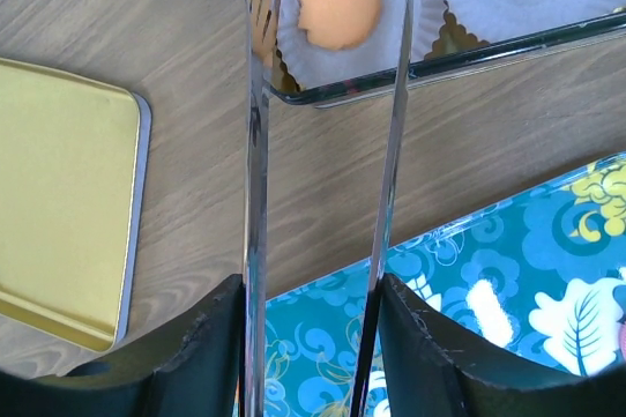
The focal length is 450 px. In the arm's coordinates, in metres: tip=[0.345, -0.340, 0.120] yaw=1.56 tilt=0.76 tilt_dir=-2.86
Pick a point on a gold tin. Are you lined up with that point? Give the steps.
Gold tin: pixel (47, 146)
Where the gripper would land if lowered straight down: (364, 234)
Offset right in the image ≈ -0.212 m
Offset up in the image ≈ 0.052 m
Image right, in the arm's axes = (cos(yaw), sin(yaw)) = (cos(1.56), sin(1.56)) = (0.011, 1.000)
Image up, in the arm's axes = (-sin(yaw), cos(yaw)) = (-1.000, 0.011)
Move = offset right · image right + offset up · image up = -0.212 · (0.011, 1.000) + 0.052 · (-1.000, 0.011) = (-0.054, -0.211) m
Target = tip + move = (0.345, -0.340) + (-0.054, -0.211) = (0.291, -0.551) m
Distance to move = √((-0.054)² + (-0.211)²) = 0.218 m
Lined up (within 0.02 m)? 0.218 ≥ 0.02, so no
